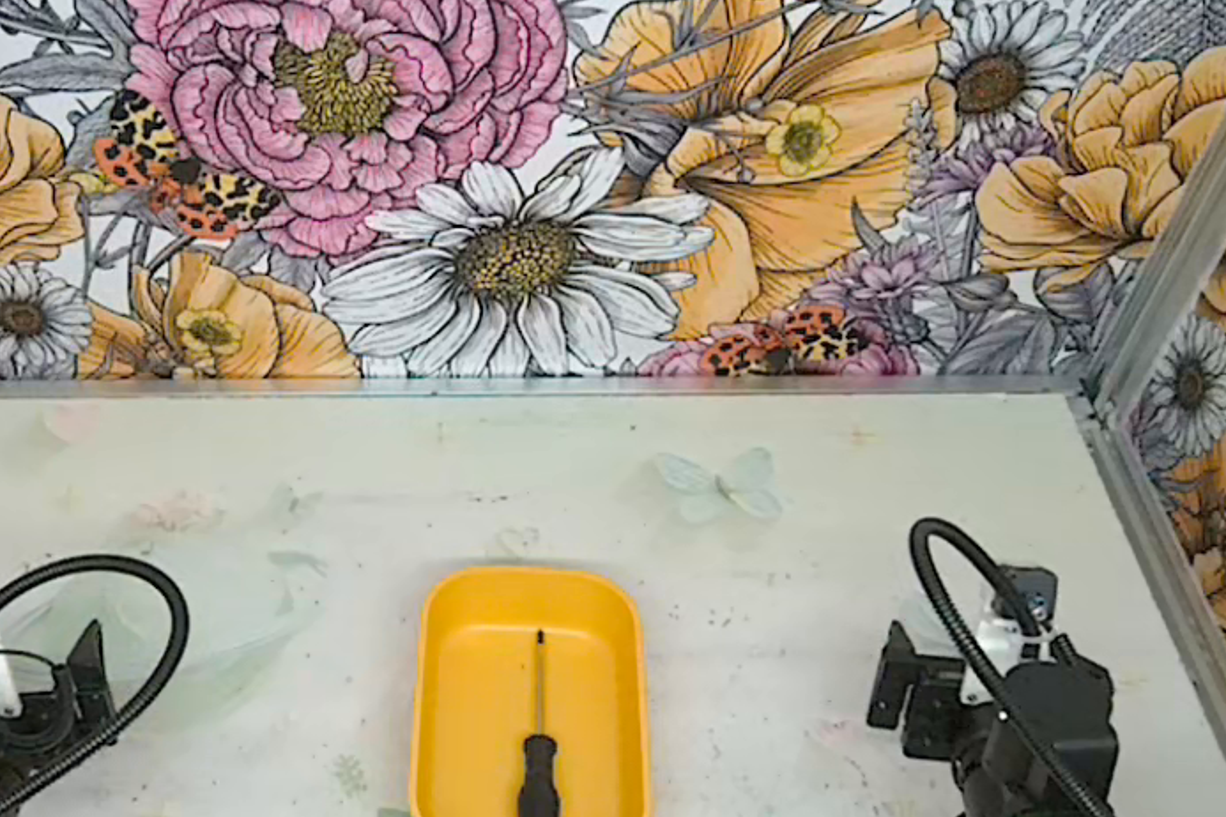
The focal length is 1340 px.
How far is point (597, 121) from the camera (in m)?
1.071
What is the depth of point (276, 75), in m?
1.039
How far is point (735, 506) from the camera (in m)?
1.156
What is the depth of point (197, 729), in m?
1.021
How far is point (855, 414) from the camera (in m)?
1.243
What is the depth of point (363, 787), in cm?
98.0
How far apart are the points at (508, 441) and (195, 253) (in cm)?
32.4
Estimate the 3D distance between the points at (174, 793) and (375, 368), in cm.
47.3
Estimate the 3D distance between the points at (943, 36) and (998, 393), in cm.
37.4
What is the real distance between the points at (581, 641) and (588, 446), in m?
0.236
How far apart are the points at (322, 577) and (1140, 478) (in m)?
0.760
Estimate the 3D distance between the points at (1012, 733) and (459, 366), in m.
0.658
